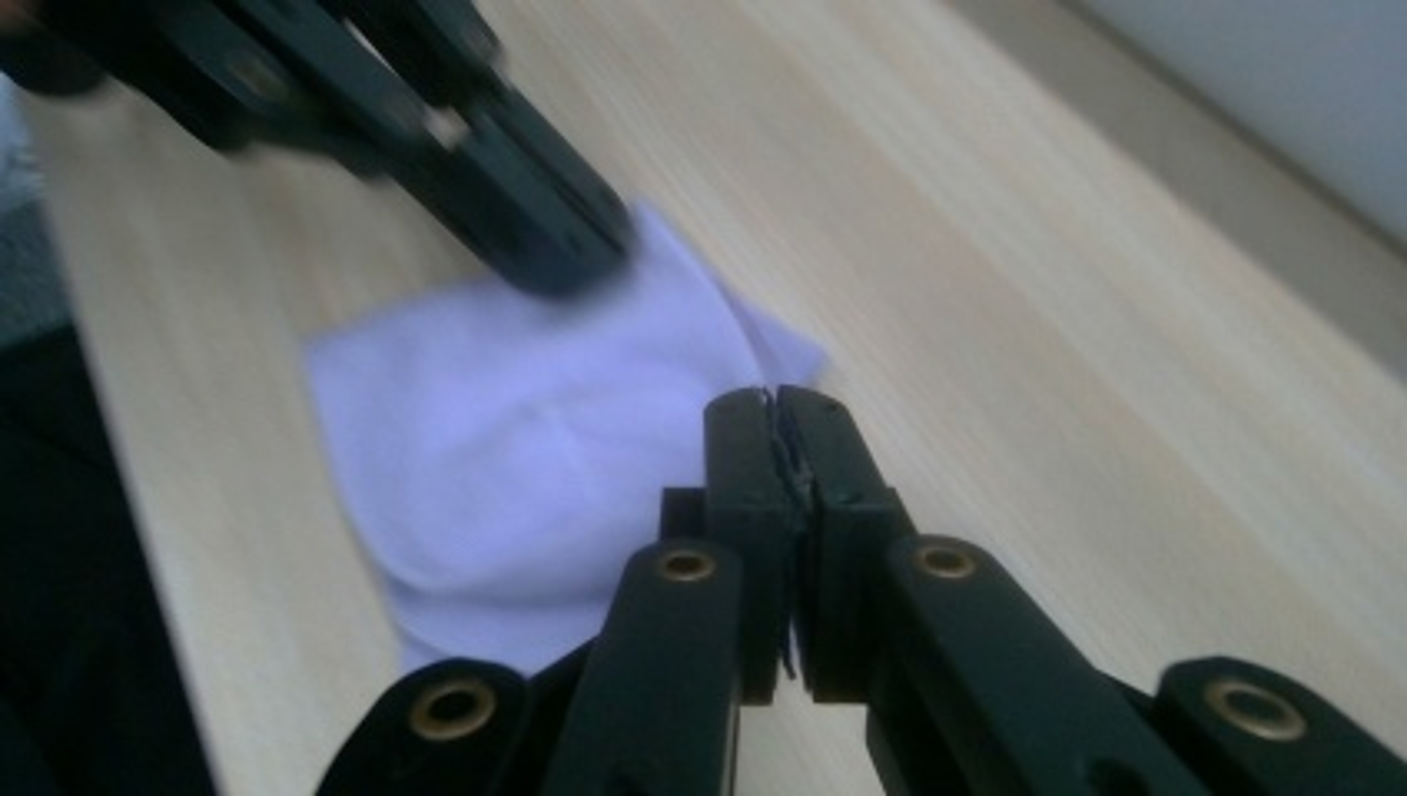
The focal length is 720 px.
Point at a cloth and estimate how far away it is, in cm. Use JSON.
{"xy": [499, 449], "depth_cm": 13.5}
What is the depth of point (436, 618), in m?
0.130
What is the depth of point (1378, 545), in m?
0.144
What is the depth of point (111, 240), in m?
0.172
